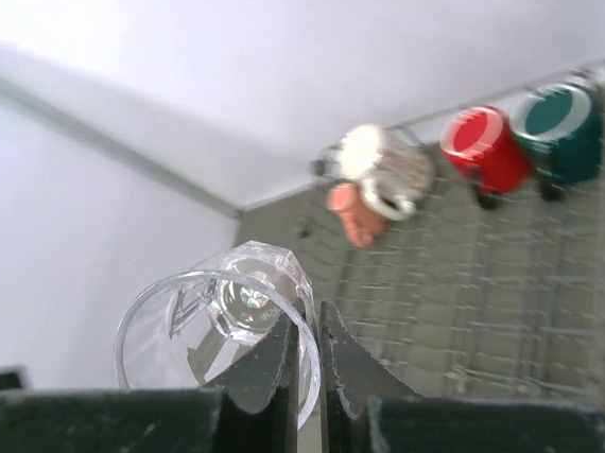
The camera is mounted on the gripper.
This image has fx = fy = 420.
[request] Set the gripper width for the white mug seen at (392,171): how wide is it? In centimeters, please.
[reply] 10.2 centimeters.
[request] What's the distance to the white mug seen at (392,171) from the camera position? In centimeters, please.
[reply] 59.3 centimeters.
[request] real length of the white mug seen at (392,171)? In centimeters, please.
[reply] 14.9 centimeters.
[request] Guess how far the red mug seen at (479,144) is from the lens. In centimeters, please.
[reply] 50.1 centimeters.
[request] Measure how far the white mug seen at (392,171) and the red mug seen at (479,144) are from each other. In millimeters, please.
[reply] 130 millimeters.
